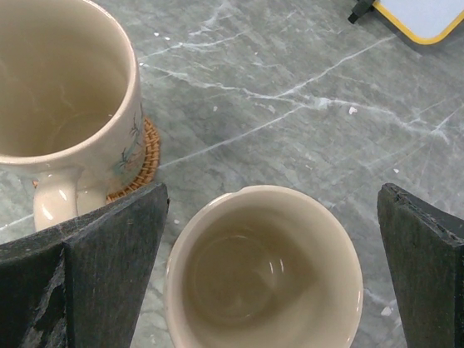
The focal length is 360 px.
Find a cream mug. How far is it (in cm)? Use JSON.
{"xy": [263, 285], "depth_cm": 28.8}
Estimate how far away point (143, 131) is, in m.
0.239
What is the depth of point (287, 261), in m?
0.267
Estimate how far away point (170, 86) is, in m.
0.334
